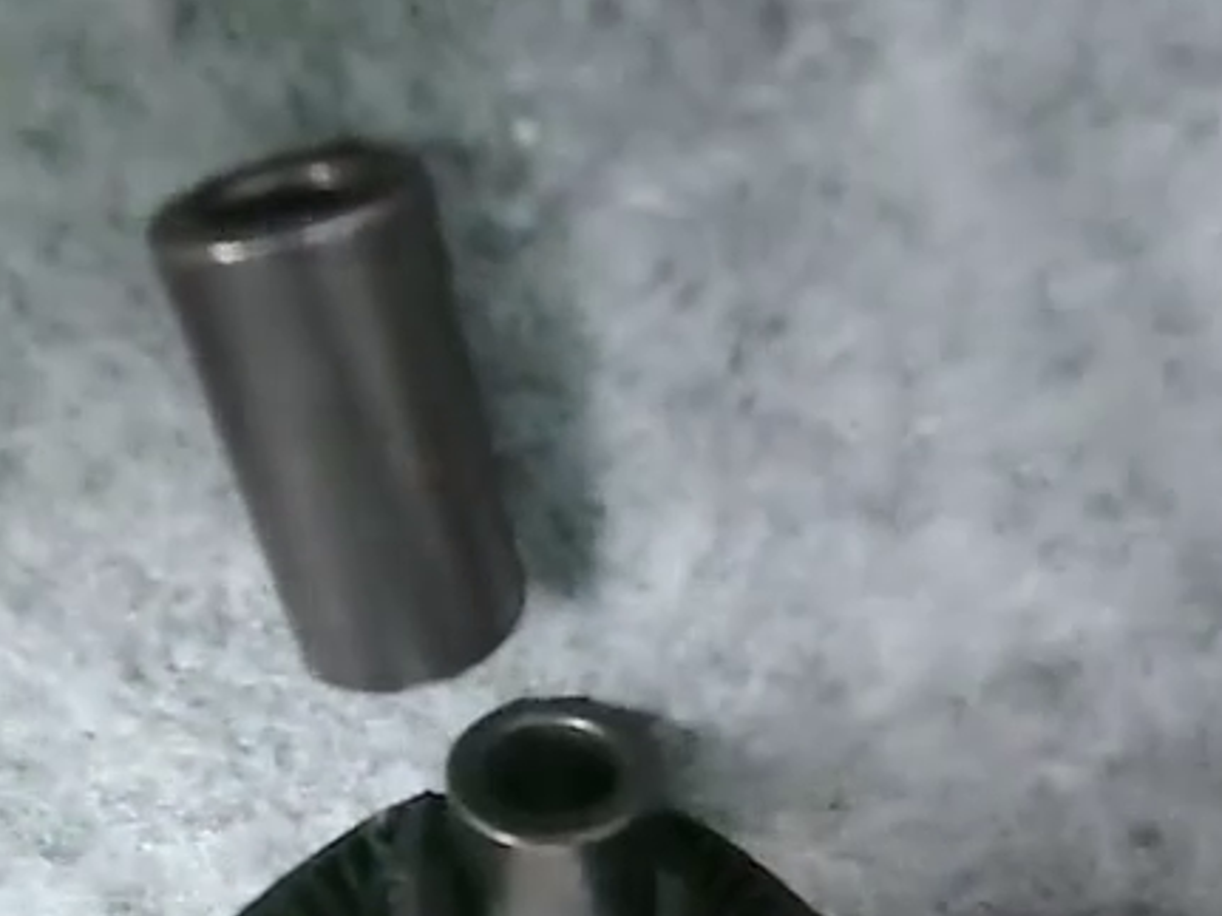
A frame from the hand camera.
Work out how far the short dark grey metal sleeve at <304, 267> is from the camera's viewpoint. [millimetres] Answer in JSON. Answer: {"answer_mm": 74}
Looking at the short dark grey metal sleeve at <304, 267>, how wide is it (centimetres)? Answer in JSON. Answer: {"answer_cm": 1.7}
